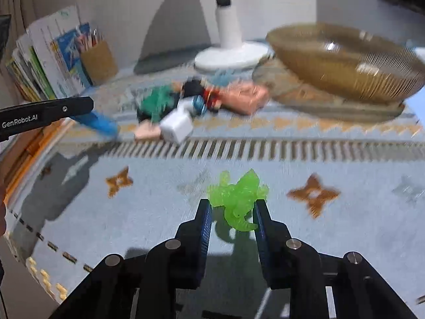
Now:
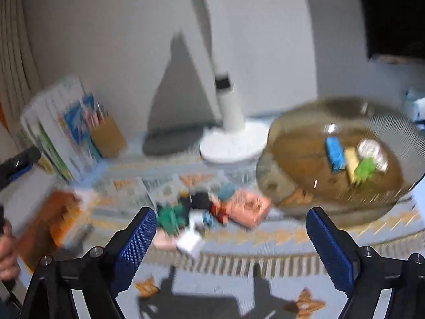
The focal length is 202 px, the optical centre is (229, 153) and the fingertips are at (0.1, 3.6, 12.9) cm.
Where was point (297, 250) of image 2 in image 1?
[300, 136]
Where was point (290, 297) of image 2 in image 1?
[295, 182]
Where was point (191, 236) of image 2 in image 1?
[178, 116]
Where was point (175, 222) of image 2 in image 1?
[162, 101]
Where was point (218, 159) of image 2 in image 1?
[213, 66]
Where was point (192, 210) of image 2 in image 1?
[181, 99]
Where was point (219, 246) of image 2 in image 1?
[209, 132]
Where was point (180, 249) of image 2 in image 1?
[164, 131]
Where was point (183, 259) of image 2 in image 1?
[166, 147]
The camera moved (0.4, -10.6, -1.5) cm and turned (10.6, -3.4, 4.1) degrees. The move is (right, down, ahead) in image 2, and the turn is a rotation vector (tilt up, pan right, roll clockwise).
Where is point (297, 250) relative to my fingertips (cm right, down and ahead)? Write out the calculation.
Same point in image 1: (300, 136)
Lens distortion: too large to triangulate
Depth by eye ≈ 21.8 cm
Right of the camera ≈ 8.4 cm
Down from the camera ≈ 11.9 cm
Offset = (right, down, depth) - fingertips = (8.4, 11.9, 21.8) - (0.1, 3.6, 12.9) = (8.3, 8.3, 8.9) cm
Between the fingers? no
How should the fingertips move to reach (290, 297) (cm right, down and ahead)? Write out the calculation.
Same point in image 1: (295, 182)
Lens distortion: too large to triangulate
Depth by eye ≈ 17.2 cm
Right of the camera ≈ 6.6 cm
Down from the camera ≈ 15.6 cm
Offset = (right, down, depth) - fingertips = (6.6, 15.6, 17.2) - (0.1, 3.6, 12.9) = (6.5, 12.0, 4.3) cm
Between the fingers? no
